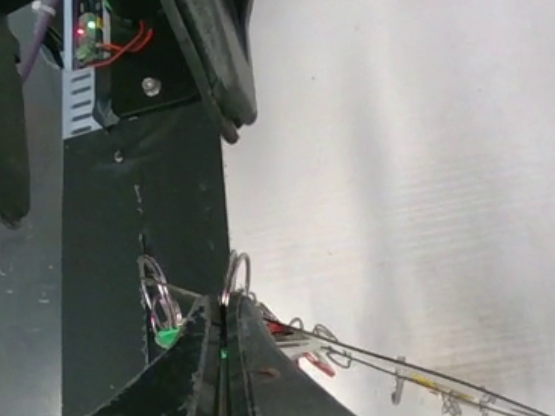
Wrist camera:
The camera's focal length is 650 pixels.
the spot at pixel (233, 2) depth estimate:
14.7 cm
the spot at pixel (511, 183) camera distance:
37.9 cm
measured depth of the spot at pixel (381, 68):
42.3 cm
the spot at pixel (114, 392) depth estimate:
41.3 cm
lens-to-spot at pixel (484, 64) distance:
40.4 cm
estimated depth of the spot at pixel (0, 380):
44.2 cm
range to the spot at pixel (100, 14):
51.1 cm
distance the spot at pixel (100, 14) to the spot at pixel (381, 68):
23.3 cm
